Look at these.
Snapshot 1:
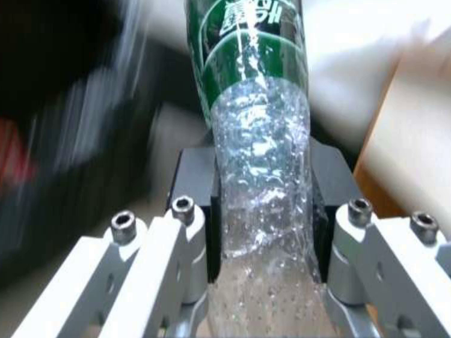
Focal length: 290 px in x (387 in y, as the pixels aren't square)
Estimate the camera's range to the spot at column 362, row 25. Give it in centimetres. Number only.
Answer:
56.8
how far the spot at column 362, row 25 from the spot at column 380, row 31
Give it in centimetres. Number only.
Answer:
3.7
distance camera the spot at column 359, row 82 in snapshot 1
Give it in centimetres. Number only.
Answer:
57.1
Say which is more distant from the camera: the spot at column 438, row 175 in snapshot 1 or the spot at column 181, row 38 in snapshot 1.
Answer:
spot at column 181, row 38 in snapshot 1
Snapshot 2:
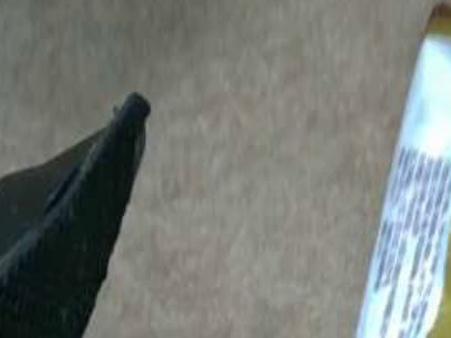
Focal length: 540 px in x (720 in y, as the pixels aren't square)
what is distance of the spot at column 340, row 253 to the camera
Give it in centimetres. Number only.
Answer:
22.7
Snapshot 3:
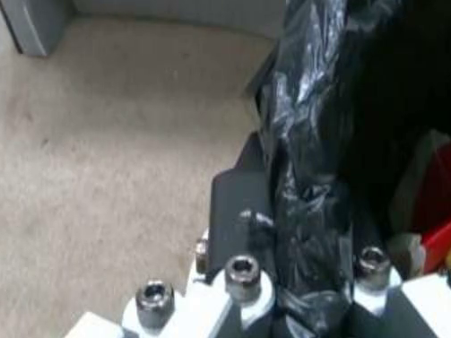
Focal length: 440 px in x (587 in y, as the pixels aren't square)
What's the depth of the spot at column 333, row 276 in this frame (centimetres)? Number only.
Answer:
9.8
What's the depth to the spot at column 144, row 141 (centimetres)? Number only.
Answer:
69.0
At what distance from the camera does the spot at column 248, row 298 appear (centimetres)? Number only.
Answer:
9.5
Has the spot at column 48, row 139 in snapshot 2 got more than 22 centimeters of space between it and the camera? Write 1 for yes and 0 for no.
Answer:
1
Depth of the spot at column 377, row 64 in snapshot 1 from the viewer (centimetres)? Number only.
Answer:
56.4
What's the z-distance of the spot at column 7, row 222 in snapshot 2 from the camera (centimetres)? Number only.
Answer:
9.2
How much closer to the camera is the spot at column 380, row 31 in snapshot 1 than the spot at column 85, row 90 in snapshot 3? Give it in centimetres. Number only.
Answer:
21.1
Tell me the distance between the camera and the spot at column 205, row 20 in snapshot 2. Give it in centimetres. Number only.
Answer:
27.0
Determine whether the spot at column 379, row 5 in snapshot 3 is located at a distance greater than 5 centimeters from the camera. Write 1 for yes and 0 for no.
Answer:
1
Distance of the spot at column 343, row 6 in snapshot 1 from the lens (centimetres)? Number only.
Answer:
57.3
